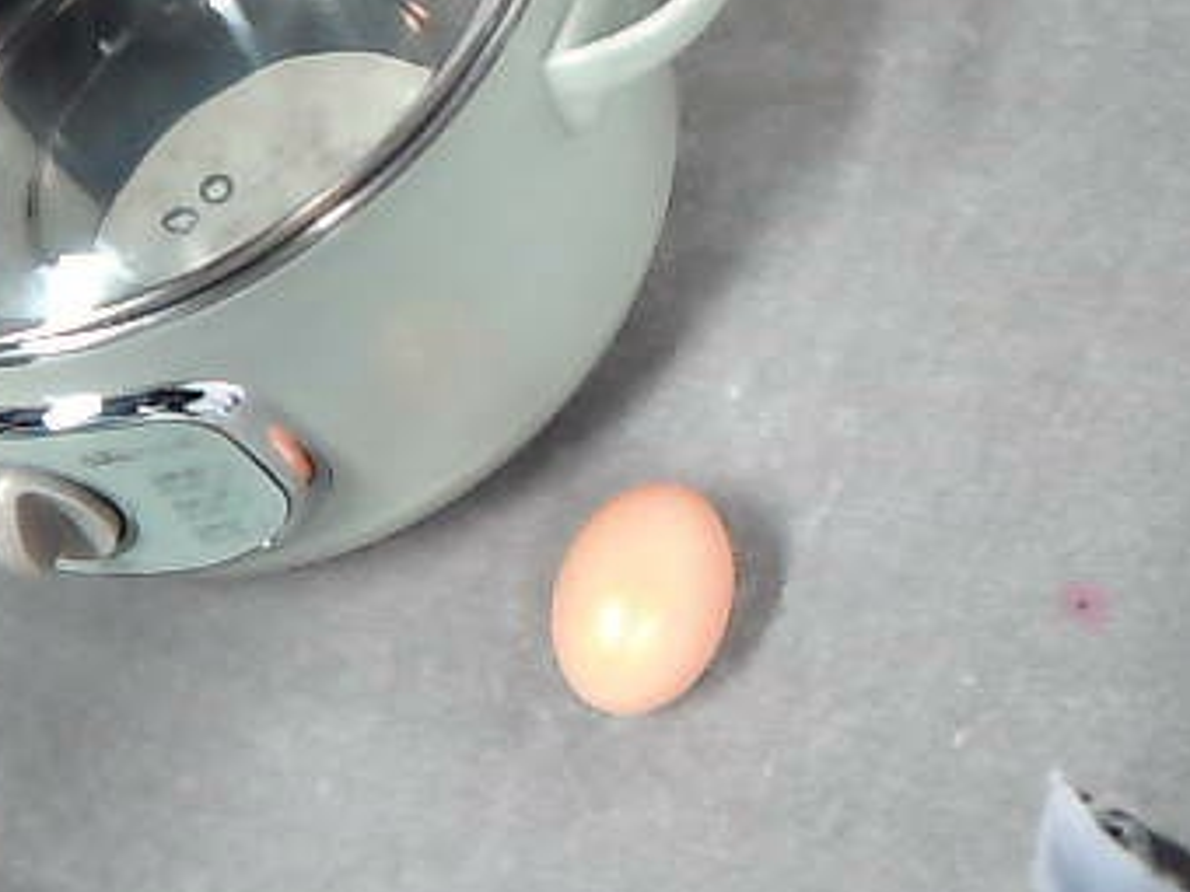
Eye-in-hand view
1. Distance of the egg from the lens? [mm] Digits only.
370
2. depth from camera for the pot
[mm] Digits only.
361
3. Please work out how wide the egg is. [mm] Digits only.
45
